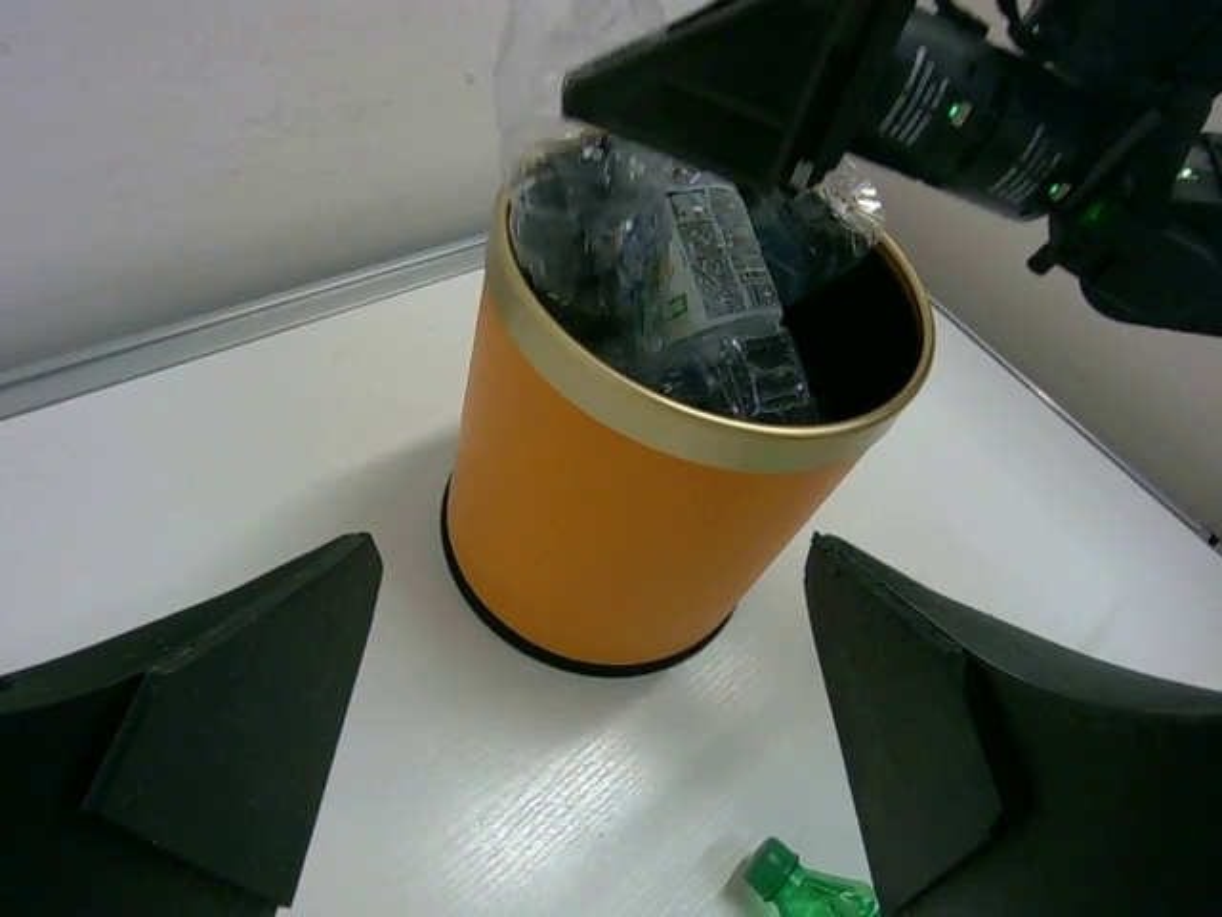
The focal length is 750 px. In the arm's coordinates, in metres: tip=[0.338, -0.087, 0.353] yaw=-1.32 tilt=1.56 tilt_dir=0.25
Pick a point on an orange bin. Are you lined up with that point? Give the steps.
Orange bin: pixel (613, 514)
Where the gripper would land if lowered straight down: (480, 883)
Error right in the image ≈ 0.039 m
Error up in the image ≈ 0.125 m
Image right, in the arm's axes = (cos(yaw), sin(yaw)) = (cos(-1.32), sin(-1.32)) = (0.248, -0.969)
Image up, in the arm's axes = (-sin(yaw), cos(yaw)) = (0.969, 0.248)
Move = error right × image right + error up × image up = 0.039 × (0.248, -0.969) + 0.125 × (0.969, 0.248) = (0.131, -0.007) m
Goal = tip + move = (0.338, -0.087) + (0.131, -0.007) = (0.469, -0.094) m
Length of the move = √(0.131² + (-0.007)²) = 0.131 m
Lined up (within 0.02 m)? 0.131 ≥ 0.02, so no
